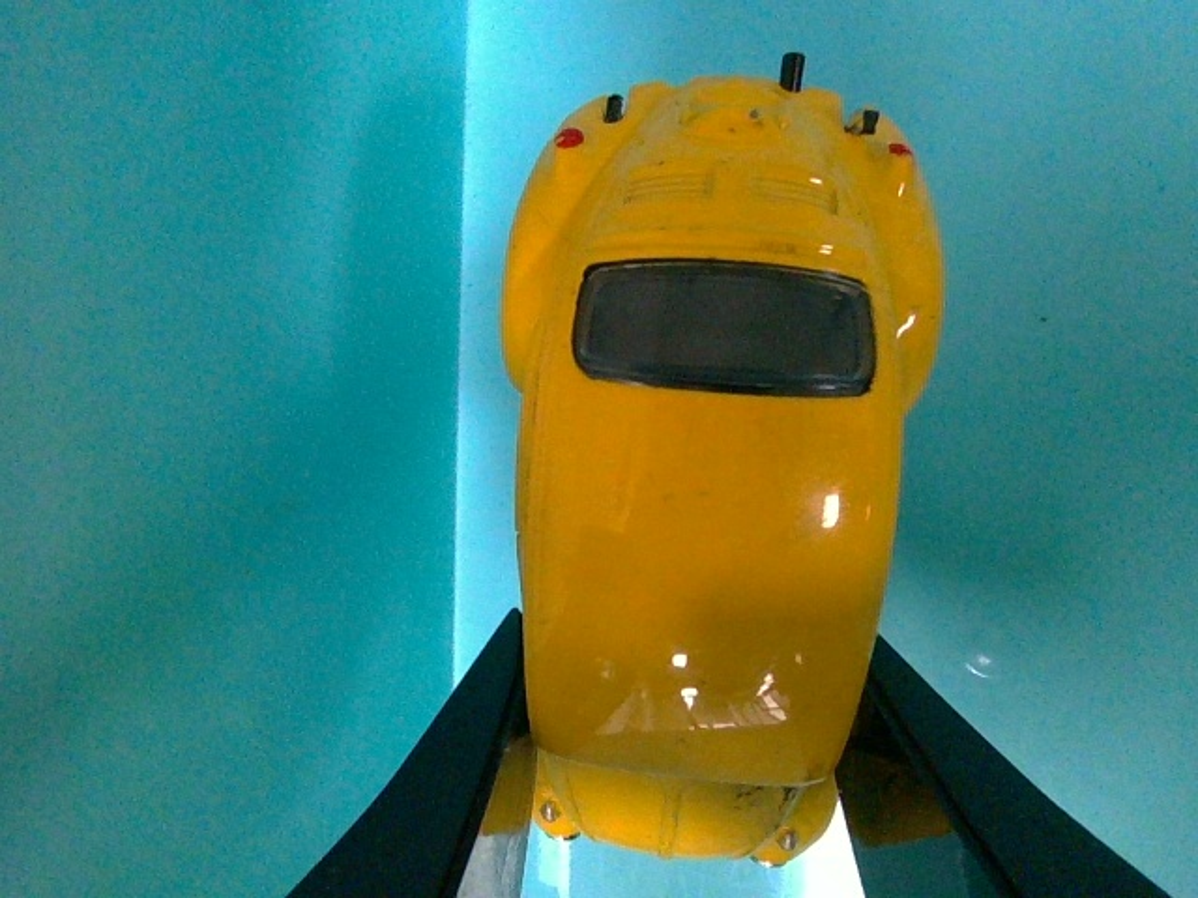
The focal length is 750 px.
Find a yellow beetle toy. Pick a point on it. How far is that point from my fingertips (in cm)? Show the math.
Where the fingertips would meet: pixel (663, 617), depth ≈ 10.2 cm
Yellow beetle toy: pixel (710, 541), depth ≈ 6.8 cm
Forward = object depth - fingertip depth = 6.8 - 10.2 = -3.4 cm
Right of the fingertips ≈ 0.1 cm
Down from the fingertips ≈ -1.4 cm
Distance = √(forward² + right² + down²) = √((-3.4)² + 0.1² + (-1.4)²) = 3.7 cm
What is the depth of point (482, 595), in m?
0.163
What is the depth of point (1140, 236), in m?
0.126
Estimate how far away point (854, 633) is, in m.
0.071
